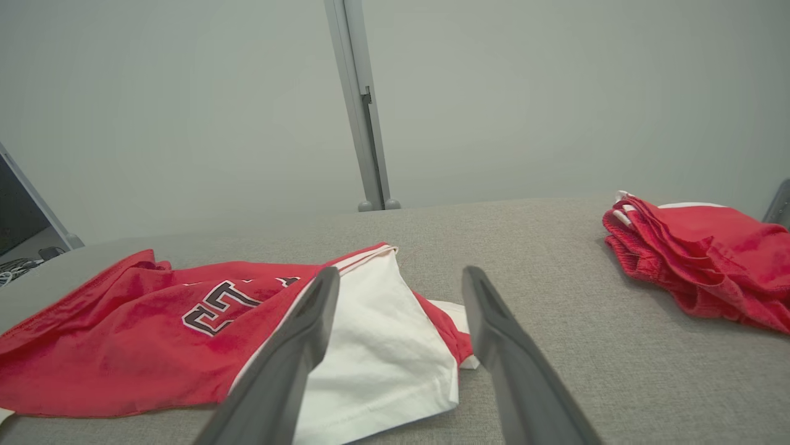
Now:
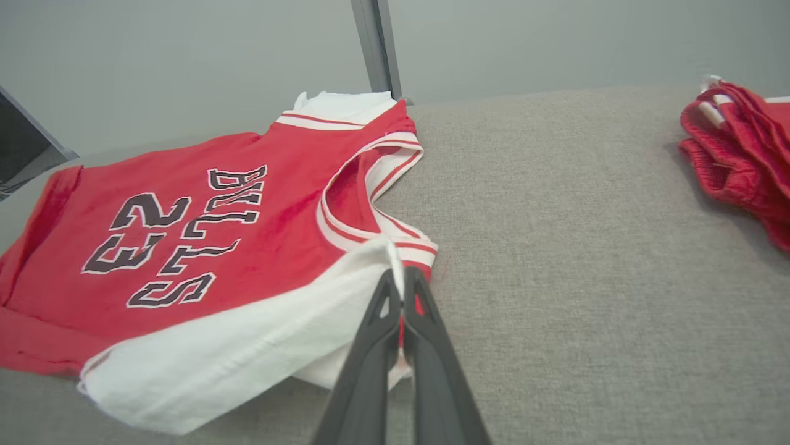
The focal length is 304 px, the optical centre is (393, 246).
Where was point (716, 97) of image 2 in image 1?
[624, 206]
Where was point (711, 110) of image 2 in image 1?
[622, 216]
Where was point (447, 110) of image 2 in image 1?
[430, 214]
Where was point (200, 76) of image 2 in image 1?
[216, 179]
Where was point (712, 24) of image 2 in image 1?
[632, 146]
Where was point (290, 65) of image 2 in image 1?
[297, 173]
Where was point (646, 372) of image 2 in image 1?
[595, 408]
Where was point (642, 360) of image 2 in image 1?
[591, 398]
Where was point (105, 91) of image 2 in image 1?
[124, 186]
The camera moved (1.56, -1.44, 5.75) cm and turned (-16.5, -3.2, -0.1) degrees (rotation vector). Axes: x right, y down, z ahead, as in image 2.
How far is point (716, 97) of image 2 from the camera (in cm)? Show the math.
In image 1: (624, 206)
Lens distortion: too large to triangulate
Estimated depth ≈ 19.8 cm
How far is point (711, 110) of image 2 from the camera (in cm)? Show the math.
In image 1: (622, 216)
Lens distortion: too large to triangulate
Estimated depth ≈ 19.5 cm
